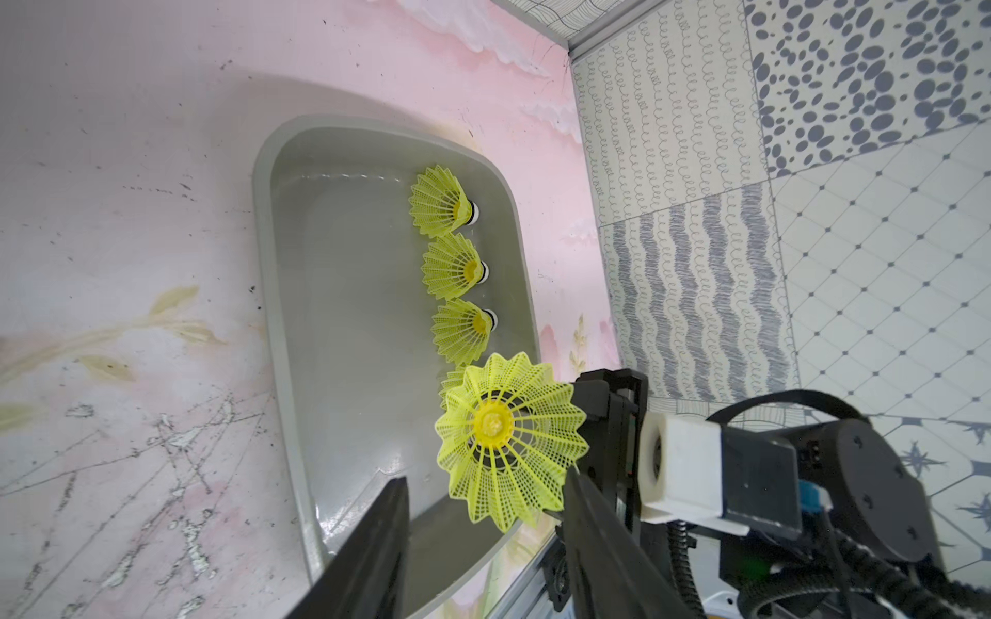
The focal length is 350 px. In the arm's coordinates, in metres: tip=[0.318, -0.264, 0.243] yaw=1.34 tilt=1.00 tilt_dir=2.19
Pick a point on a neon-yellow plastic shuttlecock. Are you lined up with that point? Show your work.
Neon-yellow plastic shuttlecock: pixel (486, 460)
Going straight down, the gripper lands at: (291, 436)
Offset right in the image ≈ 0.039 m
Offset up in the image ≈ -0.002 m
Image right, in the arm's axes = (cos(yaw), sin(yaw)) = (cos(1.34), sin(1.34)) = (0.229, 0.973)
Image up, in the arm's axes = (-sin(yaw), cos(yaw)) = (-0.973, 0.229)
Move = offset right × image right + offset up × image up = 0.039 × (0.229, 0.973) + (-0.002) × (-0.973, 0.229) = (0.011, 0.037) m
Target = tip + move = (0.318, -0.264) + (0.011, 0.037) = (0.329, -0.227) m
Distance to move = √(0.011² + 0.037²) = 0.039 m
Lined up (within 0.02 m)? 0.039 ≥ 0.02, so no
